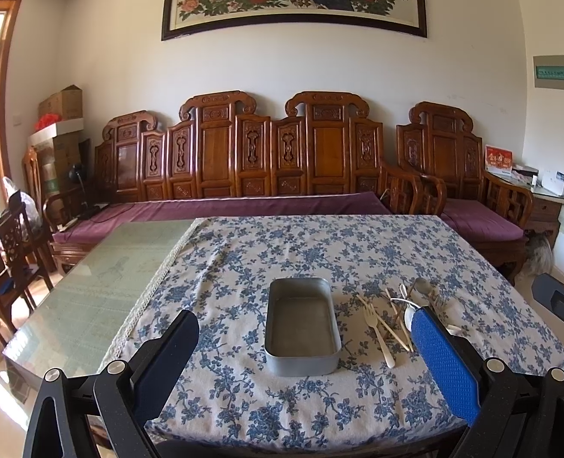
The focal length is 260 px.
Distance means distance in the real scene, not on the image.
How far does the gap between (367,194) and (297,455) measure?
1455 millimetres

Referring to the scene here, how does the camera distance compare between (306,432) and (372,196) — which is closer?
(306,432)

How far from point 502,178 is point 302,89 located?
57.98 inches

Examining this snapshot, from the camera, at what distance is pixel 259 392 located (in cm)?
35.6

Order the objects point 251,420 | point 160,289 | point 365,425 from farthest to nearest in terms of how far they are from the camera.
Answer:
point 160,289, point 251,420, point 365,425

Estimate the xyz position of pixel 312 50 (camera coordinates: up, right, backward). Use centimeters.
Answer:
(113.2, 16.8, -138.7)

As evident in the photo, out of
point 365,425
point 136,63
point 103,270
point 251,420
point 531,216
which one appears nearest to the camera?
point 365,425

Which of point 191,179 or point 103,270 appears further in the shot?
point 191,179

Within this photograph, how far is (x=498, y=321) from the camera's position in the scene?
0.415 metres

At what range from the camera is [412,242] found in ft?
2.546

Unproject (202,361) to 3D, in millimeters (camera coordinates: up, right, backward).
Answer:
(-231, -145, -409)

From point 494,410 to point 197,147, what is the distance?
1.769 metres

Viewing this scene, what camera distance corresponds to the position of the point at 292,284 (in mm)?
551

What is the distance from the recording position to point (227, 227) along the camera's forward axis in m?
0.928

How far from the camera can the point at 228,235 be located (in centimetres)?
87.1

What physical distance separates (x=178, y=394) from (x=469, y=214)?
4.995ft

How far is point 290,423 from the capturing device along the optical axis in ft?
0.993

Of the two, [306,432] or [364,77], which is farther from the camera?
[364,77]

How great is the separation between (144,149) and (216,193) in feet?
2.117

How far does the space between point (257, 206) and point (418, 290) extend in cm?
103.6

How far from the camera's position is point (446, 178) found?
151.5cm

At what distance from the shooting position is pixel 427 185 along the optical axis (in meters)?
1.168

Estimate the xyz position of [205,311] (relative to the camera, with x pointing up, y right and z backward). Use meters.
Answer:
(-0.176, -0.168, -0.537)
